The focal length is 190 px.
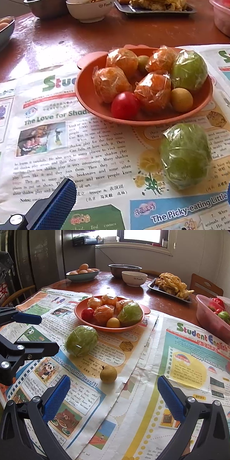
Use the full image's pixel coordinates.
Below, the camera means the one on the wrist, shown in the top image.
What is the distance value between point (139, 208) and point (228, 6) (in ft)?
1.74

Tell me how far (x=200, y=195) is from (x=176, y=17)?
430 mm

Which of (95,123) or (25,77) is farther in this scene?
(25,77)

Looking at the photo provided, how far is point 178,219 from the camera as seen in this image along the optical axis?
0.13 m

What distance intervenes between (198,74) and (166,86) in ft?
0.14

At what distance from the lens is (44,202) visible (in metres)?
0.08

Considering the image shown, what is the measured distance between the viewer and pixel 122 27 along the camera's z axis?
0.37 m

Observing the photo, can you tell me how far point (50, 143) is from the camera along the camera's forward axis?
188mm

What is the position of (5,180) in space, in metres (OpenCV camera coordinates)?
(-0.118, 0.063, 0.163)

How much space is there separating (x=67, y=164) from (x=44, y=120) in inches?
2.60

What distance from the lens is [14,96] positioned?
0.806 feet

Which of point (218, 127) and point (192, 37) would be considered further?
point (192, 37)

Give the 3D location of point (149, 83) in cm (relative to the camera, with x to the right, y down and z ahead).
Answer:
(3.4, -3.1, 18.0)

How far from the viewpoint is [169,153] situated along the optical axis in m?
0.14

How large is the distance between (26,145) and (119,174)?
0.354 feet

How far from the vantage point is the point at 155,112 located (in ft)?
0.61

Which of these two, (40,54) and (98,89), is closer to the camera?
(98,89)

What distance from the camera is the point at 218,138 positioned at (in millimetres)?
177

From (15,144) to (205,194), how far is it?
0.669 feet

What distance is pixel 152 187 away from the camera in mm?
151

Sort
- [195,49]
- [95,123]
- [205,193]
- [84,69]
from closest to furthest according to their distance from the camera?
[205,193] → [95,123] → [84,69] → [195,49]

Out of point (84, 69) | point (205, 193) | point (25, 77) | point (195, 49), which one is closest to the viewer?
point (205, 193)

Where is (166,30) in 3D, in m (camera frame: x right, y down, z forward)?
(0.101, -0.181, 0.357)
